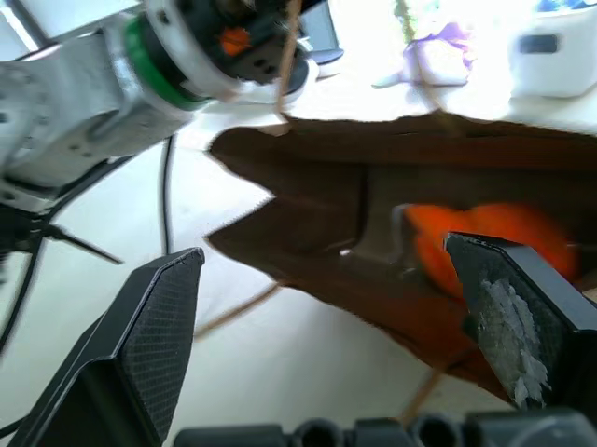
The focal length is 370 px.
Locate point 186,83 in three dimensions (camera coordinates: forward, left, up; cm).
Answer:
(17.8, 5.2, 6.8)

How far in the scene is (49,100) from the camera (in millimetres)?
174

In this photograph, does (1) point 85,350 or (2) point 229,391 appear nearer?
(1) point 85,350

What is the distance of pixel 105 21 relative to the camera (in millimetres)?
176

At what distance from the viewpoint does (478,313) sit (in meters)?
0.088

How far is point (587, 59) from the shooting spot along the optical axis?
1.085ft

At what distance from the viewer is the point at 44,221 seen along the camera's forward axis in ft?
0.729

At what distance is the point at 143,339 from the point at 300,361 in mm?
184

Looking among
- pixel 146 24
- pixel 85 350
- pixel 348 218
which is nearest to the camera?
pixel 85 350

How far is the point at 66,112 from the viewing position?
17.5 cm

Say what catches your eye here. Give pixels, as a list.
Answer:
- orange toy (509, 220)

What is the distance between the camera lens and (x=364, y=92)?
1.721 feet

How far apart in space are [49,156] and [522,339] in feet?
0.702

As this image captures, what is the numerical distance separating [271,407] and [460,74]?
0.427m

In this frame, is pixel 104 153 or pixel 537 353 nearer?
pixel 537 353

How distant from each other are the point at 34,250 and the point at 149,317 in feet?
0.673

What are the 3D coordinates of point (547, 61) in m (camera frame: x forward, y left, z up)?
(0.337, -0.235, 0.151)

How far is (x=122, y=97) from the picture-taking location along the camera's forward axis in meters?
0.179
